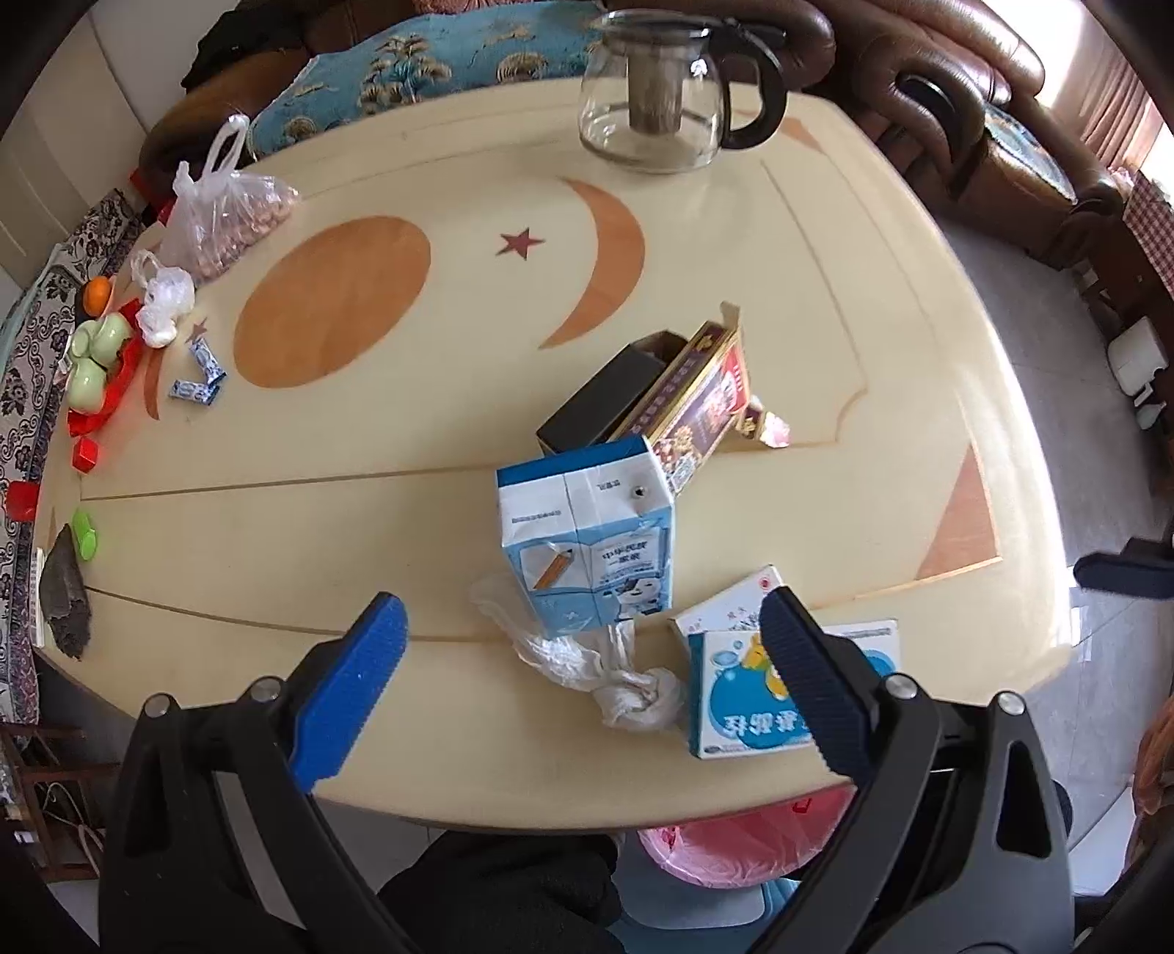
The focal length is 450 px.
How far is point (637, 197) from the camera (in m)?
0.34
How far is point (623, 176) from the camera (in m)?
0.35
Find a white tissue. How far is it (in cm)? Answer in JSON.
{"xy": [593, 660], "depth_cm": 21.4}
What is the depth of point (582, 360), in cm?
28.5
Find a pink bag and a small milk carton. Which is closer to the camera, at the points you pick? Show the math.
Pink bag: pixel (687, 853), depth ≈ 36.2 cm
Small milk carton: pixel (585, 518), depth ≈ 16.0 cm
Comparison: 16.0 < 36.2
Closer to the camera: small milk carton
